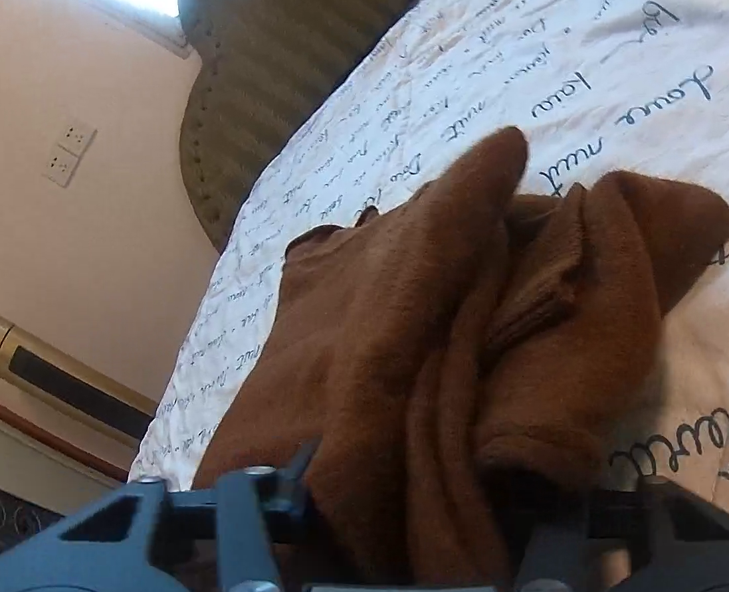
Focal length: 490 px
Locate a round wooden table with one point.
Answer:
I don't see the round wooden table anywhere in the frame.
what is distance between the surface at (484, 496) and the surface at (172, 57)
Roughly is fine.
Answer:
134 cm
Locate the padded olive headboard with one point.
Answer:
(302, 19)
